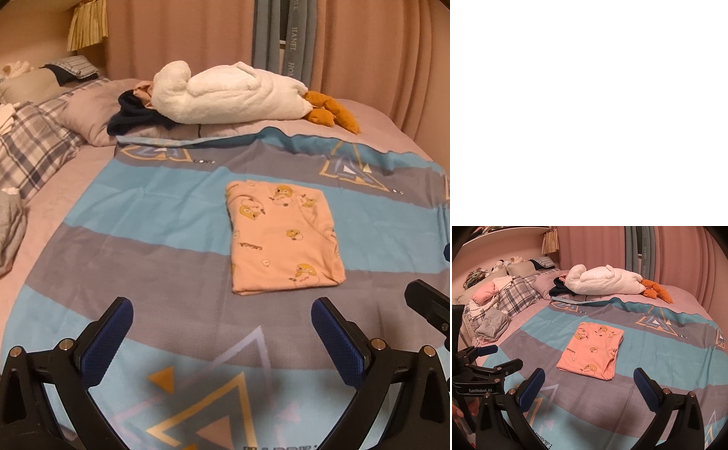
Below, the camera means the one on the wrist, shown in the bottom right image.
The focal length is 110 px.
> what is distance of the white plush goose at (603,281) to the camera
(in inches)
Roughly 21.8 in.
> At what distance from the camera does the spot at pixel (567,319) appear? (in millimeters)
The camera is 550 mm from the spot at pixel (567,319).
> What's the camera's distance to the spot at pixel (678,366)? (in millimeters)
That's 268 mm.
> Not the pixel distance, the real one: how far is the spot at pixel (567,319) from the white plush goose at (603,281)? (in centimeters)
Approximately 30.9 cm.
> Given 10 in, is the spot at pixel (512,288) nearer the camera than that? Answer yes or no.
No
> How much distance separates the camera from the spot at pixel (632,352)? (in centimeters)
I'd estimate 34.8 cm.
